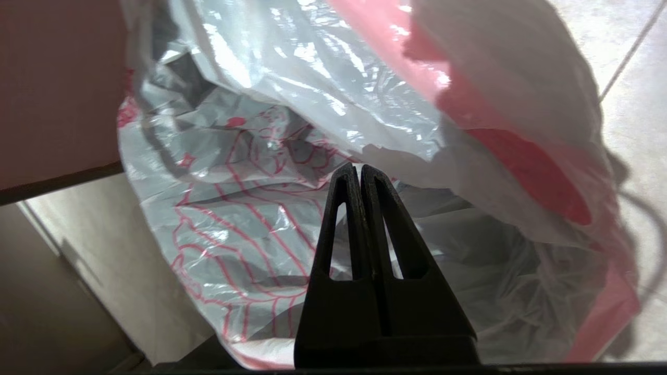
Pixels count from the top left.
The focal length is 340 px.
| the spot at 118,36 distance to camera | 45.7 cm. |
| depth of the spot at 643,223 | 32.2 cm. |
| the spot at 635,337 depth estimate | 35.5 cm. |
